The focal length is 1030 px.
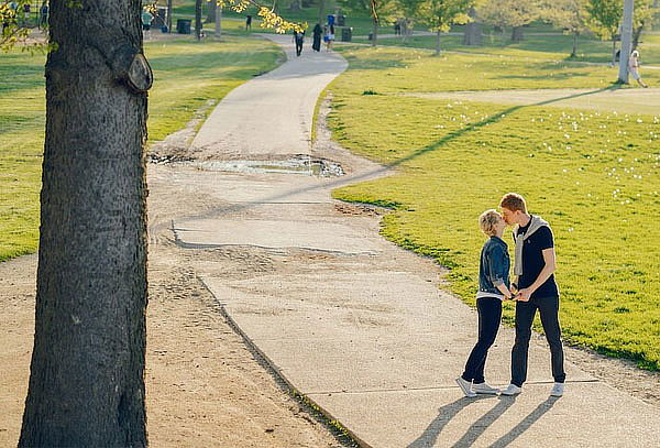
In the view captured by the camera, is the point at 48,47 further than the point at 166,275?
No

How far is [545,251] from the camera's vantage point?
7664 millimetres

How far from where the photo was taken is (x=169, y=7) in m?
66.1

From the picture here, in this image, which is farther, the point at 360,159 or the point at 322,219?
the point at 360,159

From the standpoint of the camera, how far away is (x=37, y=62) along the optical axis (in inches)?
1761

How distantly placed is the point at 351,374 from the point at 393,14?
195 feet

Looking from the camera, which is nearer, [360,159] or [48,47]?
[48,47]

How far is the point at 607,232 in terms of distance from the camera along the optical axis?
14609mm

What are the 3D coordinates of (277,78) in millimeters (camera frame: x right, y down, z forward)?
(-2015, -5599, 39719)

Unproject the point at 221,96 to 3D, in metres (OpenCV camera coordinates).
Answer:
(-3.47, -4.09, 33.00)

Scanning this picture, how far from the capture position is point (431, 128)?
26625mm

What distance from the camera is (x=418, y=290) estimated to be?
11.2 m

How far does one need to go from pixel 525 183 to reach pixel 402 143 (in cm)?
569

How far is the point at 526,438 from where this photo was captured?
6754 millimetres

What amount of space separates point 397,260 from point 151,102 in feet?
61.5

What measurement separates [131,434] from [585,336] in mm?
4811

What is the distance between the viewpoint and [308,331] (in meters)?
9.36

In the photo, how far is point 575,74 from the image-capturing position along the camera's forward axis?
159 ft

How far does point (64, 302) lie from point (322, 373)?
2.76 meters

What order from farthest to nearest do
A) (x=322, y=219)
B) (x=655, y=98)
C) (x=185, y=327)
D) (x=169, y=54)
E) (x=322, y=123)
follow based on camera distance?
(x=169, y=54), (x=655, y=98), (x=322, y=123), (x=322, y=219), (x=185, y=327)

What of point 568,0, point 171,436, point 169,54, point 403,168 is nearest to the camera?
point 171,436

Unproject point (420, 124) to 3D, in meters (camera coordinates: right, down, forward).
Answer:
(2.40, -2.62, 27.23)

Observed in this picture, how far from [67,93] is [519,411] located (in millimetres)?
3820
